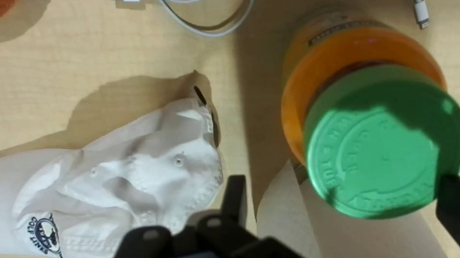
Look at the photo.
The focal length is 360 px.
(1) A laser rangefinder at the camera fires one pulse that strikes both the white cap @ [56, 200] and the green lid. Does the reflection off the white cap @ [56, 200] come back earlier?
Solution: no
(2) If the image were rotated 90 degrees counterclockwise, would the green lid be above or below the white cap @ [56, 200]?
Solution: above
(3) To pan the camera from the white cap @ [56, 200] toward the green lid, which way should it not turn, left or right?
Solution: left
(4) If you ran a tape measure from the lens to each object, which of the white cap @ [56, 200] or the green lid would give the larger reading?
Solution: the white cap
